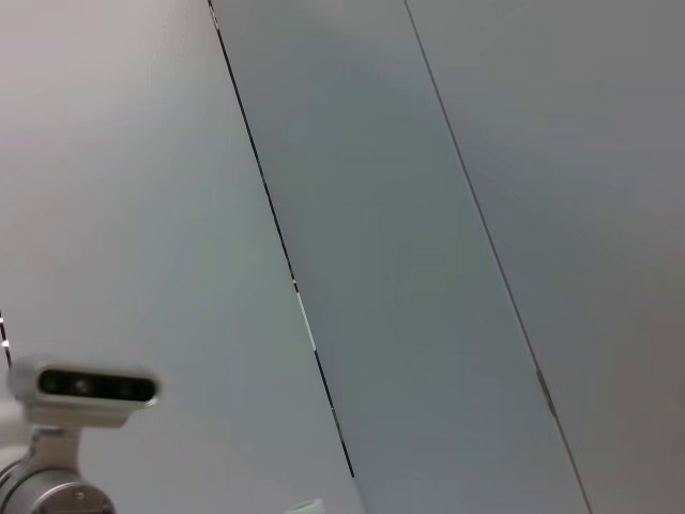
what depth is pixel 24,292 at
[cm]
82.5 cm
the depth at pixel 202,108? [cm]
101.7 cm
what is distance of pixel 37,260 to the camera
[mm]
845 mm
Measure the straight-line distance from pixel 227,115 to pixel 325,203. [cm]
25.8 cm
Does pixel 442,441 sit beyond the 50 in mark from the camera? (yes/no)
no
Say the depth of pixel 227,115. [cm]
103.5 cm
